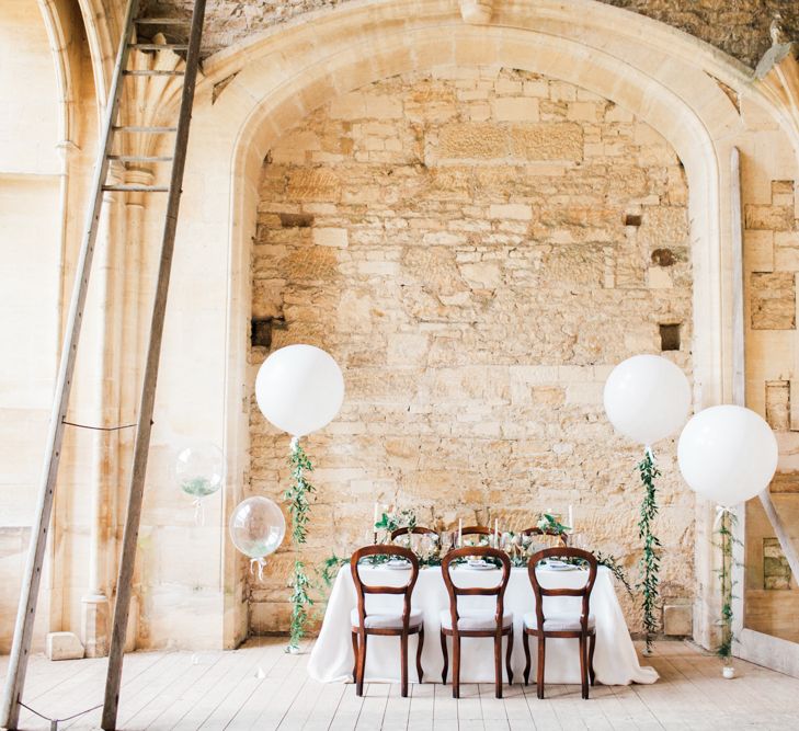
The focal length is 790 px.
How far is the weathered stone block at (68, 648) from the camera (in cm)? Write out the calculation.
Edge pixels: (46, 648), (84, 648)
Real size ≈ 25.1 cm
Size in the image = 84 - 46 = 38 px
Depth = focal length · real size / size in the image = 790 · 25.1 / 38 = 521.8 cm
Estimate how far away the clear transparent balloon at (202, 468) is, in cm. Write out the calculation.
Edge pixels: (198, 443), (198, 499)
Real size ≈ 32.1 cm
Size in the image = 499 - 443 = 56 px
Depth = focal length · real size / size in the image = 790 · 32.1 / 56 = 452.8 cm
